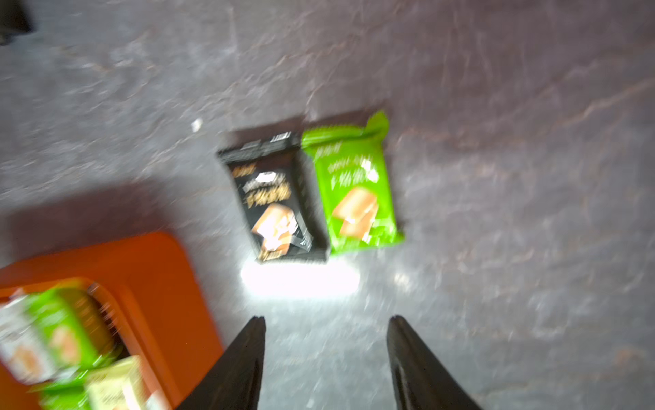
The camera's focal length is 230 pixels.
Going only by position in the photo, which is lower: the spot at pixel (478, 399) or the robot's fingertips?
The spot at pixel (478, 399) is lower in the photo.
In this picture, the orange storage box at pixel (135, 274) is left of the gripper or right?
Left!
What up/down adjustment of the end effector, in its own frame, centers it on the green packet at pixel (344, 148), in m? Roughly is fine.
It's 0.05 m up in the gripper's frame.
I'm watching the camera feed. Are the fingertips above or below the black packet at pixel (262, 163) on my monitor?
In the image, the fingertips are below the black packet at pixel (262, 163).
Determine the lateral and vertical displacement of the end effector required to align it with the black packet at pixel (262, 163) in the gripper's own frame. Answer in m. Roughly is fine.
You'd move 0.04 m left and 0.04 m up.
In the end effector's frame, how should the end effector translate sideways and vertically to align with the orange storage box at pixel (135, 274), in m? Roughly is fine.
Shift 0.13 m left and 0.02 m down.
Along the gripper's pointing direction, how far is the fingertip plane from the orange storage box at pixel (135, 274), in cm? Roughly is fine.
5 cm.
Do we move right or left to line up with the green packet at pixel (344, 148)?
I'd say right.
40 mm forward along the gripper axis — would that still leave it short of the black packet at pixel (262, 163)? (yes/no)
Yes
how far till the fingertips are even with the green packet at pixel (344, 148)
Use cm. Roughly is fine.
7 cm ahead.
